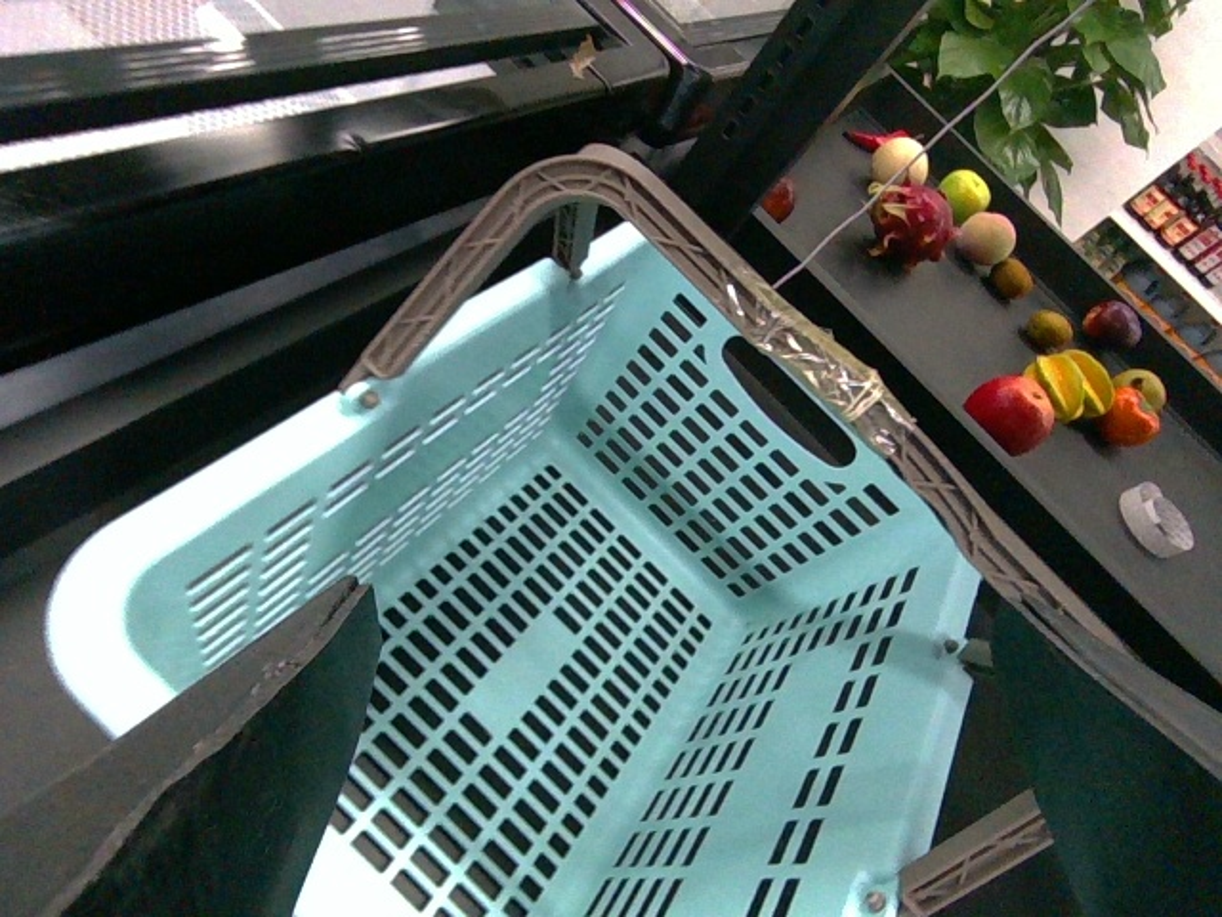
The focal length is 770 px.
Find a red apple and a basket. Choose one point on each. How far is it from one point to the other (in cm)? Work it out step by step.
Red apple: at (1007, 405), depth ≈ 89.0 cm
Basket: at (673, 692), depth ≈ 51.8 cm
Offset in the image plane ≈ 48.0 cm
Depth offset = 89.0 - 51.8 = 37.2 cm
Total distance = √(offset in the image plane² + depth offset²) = √(48.0² + 37.2²) = 60.7 cm
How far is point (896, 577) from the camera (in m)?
0.46
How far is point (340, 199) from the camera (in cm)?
44.0
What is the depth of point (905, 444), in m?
0.23
